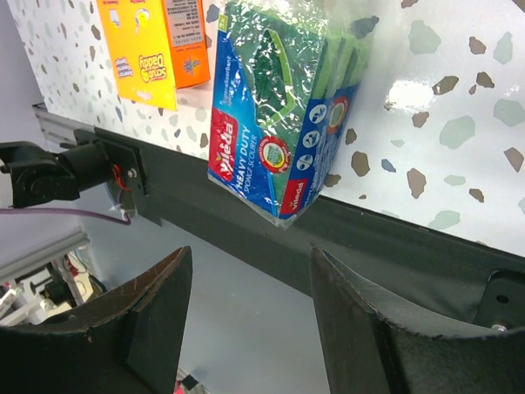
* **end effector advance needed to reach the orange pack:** 20.7 cm
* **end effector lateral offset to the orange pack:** 8.0 cm to the left
